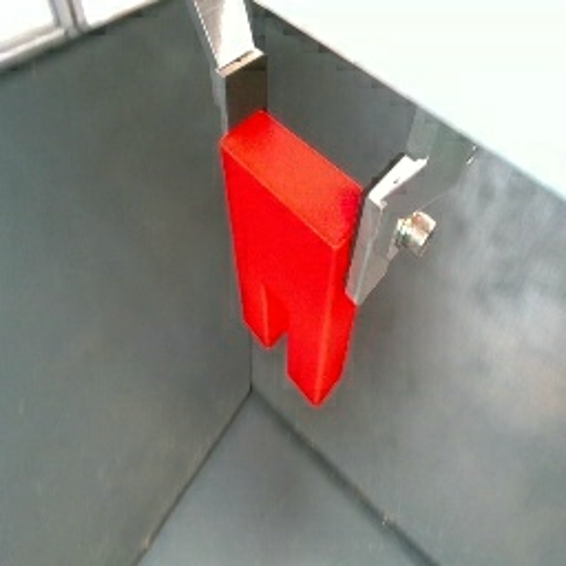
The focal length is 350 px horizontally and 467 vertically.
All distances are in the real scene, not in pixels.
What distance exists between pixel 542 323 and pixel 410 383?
8.0 cm

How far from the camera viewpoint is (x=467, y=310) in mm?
216

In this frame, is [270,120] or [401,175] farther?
[270,120]

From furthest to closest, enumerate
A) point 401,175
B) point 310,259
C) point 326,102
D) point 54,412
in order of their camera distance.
point 326,102
point 54,412
point 310,259
point 401,175

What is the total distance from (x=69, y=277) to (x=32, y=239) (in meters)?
0.023

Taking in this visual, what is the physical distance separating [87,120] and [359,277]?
0.572ft

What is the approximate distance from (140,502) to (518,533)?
9.04 inches

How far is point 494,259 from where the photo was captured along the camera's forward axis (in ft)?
0.693

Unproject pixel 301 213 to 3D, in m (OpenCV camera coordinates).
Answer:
(0.009, -0.020, 0.127)

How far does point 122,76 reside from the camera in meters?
0.214

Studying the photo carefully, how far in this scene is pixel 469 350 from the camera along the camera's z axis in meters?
0.215

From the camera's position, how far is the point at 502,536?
20.7cm

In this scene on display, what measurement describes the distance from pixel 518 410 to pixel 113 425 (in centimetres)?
24.2

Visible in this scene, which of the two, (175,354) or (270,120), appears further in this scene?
(175,354)

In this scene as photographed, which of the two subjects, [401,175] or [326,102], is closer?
[401,175]

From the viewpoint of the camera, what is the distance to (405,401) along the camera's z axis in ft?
0.750

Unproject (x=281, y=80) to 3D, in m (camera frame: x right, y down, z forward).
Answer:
(0.004, -0.120, 0.270)

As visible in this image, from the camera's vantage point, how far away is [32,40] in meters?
0.571

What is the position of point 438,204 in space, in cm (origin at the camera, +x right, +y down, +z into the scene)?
(10.6, -4.0, 22.5)

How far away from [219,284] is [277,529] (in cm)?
13.4

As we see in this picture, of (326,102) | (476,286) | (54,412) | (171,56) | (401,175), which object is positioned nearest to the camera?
(401,175)

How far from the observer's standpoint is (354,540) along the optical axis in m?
0.233

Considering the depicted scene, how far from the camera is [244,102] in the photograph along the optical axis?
0.492ft
